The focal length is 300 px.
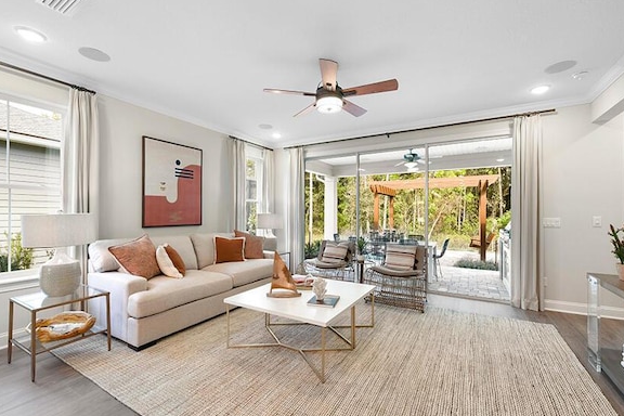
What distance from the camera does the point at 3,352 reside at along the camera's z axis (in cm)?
251

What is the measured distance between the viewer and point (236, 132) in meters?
5.27

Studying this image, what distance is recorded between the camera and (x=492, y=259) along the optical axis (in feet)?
17.2

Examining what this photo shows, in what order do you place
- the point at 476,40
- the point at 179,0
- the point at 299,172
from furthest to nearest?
1. the point at 299,172
2. the point at 476,40
3. the point at 179,0

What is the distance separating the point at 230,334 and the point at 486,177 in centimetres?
439

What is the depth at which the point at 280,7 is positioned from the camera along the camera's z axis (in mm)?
2116

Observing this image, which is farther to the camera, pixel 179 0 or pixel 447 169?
pixel 447 169

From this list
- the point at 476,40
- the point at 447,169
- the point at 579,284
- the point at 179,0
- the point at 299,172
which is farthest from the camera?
the point at 299,172

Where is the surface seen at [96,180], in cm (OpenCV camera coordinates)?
(-237, -30, 325)

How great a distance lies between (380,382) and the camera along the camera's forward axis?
83.4 inches

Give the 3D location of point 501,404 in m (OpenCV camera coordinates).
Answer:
(1.20, 1.26, 1.89)

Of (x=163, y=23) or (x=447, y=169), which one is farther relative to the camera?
(x=447, y=169)

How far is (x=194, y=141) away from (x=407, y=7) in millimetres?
3507

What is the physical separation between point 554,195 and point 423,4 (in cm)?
322

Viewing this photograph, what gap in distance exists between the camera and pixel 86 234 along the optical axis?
253 centimetres

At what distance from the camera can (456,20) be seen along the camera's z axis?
2.27m

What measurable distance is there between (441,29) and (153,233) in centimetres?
394

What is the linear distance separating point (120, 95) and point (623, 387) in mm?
5341

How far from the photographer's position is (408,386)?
2.09 m

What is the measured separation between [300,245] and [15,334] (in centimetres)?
405

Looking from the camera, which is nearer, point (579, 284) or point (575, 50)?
point (575, 50)

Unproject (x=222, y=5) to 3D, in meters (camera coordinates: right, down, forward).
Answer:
(-0.62, -1.40, 2.11)

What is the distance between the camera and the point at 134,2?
6.78 feet
